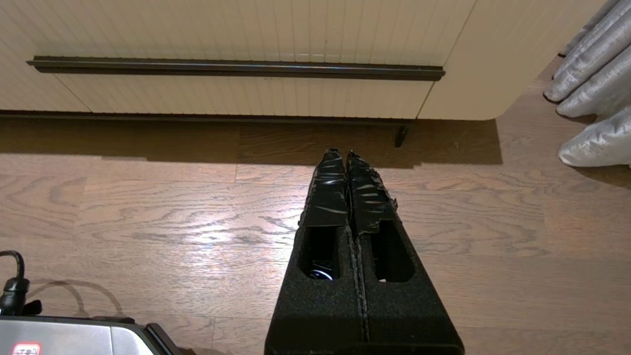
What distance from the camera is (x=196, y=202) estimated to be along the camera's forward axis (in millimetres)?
737

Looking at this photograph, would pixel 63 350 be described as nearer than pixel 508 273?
Yes

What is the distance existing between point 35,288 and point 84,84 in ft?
1.314

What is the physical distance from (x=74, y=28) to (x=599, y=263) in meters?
0.954

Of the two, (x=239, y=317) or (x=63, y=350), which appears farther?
(x=239, y=317)

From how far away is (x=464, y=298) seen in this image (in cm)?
67.6

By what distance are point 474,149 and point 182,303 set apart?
658 millimetres

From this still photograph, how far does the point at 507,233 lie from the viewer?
71.9 centimetres

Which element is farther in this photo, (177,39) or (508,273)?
(508,273)

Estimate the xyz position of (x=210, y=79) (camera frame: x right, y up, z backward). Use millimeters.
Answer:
(-163, 151, -569)

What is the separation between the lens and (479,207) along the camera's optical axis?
73.5 cm

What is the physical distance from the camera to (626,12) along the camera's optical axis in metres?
0.632

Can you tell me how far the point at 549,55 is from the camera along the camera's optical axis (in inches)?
19.86

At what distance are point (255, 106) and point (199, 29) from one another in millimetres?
186

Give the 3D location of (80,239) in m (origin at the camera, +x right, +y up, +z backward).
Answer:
(-0.465, -0.122, -0.714)

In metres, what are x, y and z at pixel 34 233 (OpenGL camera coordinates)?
(-0.563, -0.112, -0.718)

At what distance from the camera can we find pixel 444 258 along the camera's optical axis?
69.8 centimetres

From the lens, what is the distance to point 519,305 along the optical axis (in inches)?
26.54

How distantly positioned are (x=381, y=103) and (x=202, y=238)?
1.378 ft

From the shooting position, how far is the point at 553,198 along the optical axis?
747mm

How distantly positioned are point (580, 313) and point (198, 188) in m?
0.758
